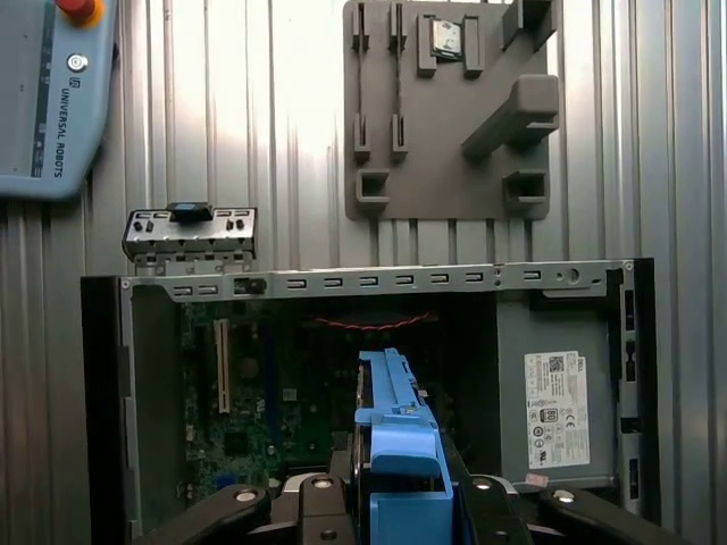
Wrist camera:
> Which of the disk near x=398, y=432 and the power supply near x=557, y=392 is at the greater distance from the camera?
power supply
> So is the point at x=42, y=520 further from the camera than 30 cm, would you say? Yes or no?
yes
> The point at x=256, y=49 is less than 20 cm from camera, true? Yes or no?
no
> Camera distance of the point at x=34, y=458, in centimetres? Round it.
43
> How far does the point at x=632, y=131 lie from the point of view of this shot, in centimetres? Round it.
47
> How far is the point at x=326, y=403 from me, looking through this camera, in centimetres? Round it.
43
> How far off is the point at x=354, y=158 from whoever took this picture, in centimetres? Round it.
44
